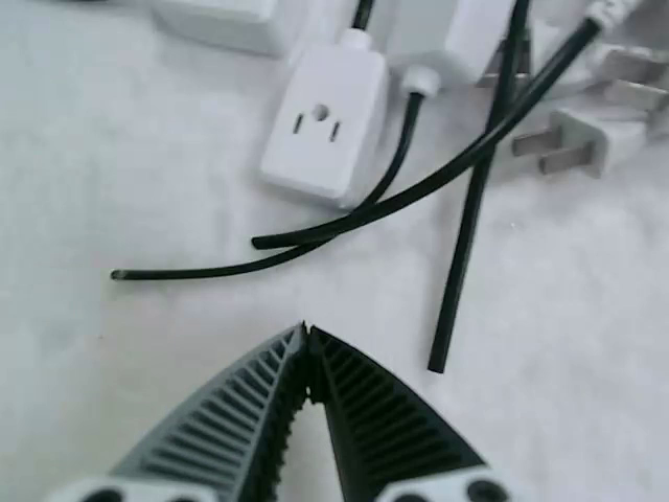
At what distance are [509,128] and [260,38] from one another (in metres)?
0.08

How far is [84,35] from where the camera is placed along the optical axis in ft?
0.55

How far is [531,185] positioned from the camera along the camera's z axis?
0.424 feet

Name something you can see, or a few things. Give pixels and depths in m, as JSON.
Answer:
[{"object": "plug", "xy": [585, 141], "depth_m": 0.116}, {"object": "white socket", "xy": [325, 126], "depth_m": 0.125}]

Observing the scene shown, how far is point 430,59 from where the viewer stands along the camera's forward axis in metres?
0.12

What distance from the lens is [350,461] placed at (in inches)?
3.42

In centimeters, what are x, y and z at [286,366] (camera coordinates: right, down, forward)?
(-0.9, 2.8, 11.0)

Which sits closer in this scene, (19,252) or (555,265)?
(555,265)

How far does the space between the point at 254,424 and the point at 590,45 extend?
0.391 feet

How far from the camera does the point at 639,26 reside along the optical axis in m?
0.13

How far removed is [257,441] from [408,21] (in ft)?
0.35

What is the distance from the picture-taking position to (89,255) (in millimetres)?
152

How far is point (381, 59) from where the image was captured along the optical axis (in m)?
0.13

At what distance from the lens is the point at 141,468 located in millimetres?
82

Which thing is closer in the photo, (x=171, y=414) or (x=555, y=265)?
(x=171, y=414)

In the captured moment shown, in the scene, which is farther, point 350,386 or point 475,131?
point 475,131

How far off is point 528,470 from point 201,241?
108 millimetres

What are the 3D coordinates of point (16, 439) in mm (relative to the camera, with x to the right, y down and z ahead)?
(-95, 60, 147)
